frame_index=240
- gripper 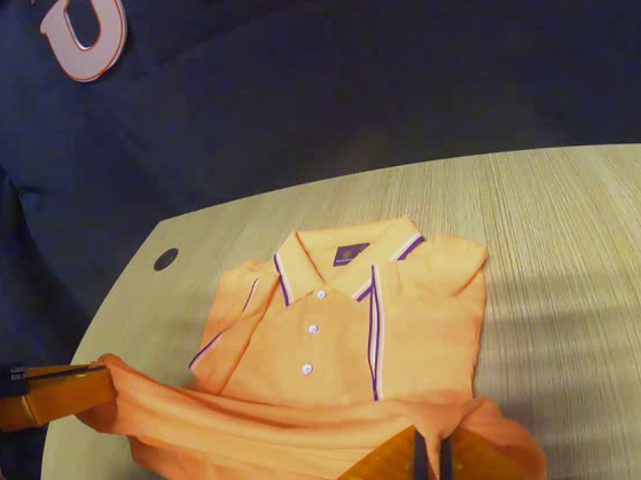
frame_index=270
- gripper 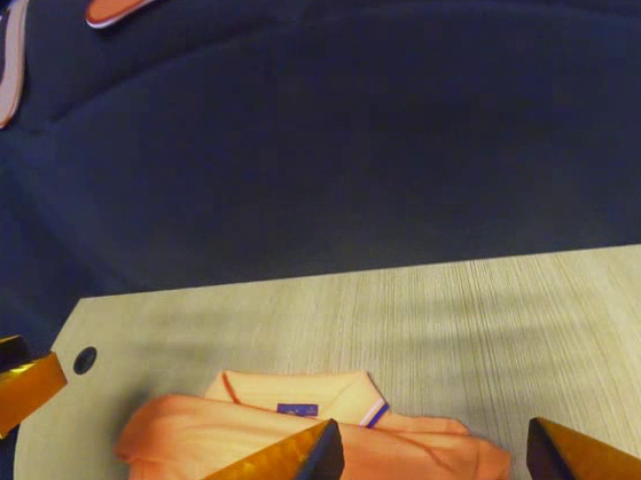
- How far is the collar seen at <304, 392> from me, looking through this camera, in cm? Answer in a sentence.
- That's 31.7 centimeters.
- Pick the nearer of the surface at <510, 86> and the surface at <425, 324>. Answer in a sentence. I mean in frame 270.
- That would be the surface at <510, 86>.
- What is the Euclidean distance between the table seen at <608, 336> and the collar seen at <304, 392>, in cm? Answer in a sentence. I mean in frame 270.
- My estimate is 29.3 centimeters.
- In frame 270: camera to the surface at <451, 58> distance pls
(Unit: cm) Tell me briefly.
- Looks like 22.3 centimeters.
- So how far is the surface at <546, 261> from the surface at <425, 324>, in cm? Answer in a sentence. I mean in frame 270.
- I get 15.5 centimeters.
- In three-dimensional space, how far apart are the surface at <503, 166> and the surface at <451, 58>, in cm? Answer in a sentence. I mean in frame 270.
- It comes to 11.7 centimeters.
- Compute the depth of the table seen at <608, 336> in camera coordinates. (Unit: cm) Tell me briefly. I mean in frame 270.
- Roughly 24.6 centimeters from the viewpoint.
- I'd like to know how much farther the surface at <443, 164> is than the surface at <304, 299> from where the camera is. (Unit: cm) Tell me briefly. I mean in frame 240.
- By about 10.8 centimeters.
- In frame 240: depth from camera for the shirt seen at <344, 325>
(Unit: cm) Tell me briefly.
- Roughly 31.3 centimeters.
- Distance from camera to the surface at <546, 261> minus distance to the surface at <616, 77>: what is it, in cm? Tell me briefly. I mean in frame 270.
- Something like 14.5 centimeters.
